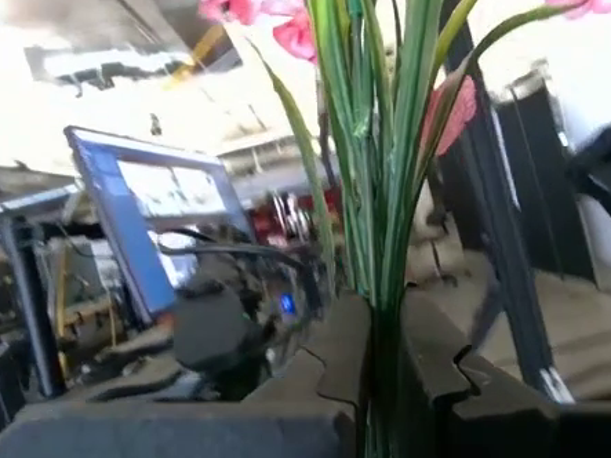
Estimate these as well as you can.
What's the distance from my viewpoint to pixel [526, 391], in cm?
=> 5.8 cm
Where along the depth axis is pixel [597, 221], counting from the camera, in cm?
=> 372.9 cm
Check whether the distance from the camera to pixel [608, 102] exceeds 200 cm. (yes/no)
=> yes
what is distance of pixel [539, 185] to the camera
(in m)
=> 3.980 m
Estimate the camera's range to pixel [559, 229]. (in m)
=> 3.908 m
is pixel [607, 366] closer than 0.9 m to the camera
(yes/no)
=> yes
